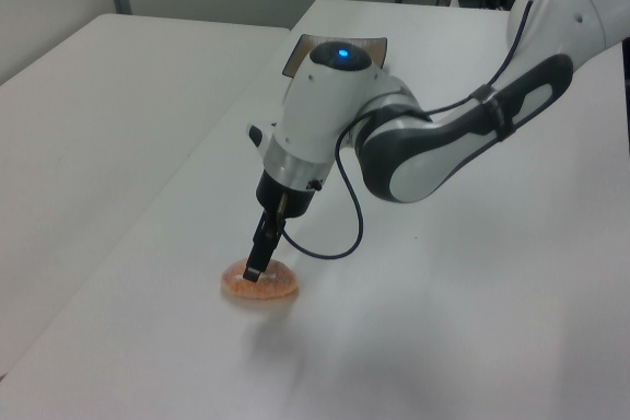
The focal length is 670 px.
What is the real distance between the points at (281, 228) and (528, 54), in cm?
37.8
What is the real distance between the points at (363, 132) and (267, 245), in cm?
19.7
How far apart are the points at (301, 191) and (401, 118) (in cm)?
17.1
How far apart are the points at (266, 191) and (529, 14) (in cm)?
37.7
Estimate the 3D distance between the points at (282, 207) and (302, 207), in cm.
2.7
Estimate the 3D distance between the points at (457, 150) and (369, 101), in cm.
12.4
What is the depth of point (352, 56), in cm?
75.9
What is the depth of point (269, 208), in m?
0.87
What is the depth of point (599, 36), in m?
0.74
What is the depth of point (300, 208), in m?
0.87
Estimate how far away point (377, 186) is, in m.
0.76
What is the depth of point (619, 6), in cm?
73.5
